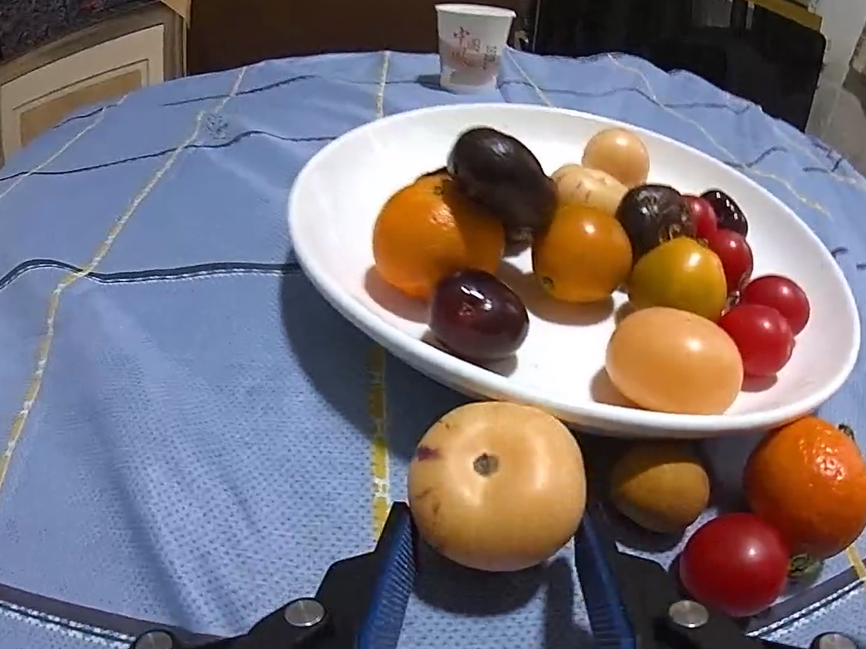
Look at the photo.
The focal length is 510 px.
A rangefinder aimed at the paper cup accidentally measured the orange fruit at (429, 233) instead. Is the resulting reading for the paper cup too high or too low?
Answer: too low
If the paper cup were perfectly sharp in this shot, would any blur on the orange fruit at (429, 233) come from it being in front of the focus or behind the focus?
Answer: in front of the focus
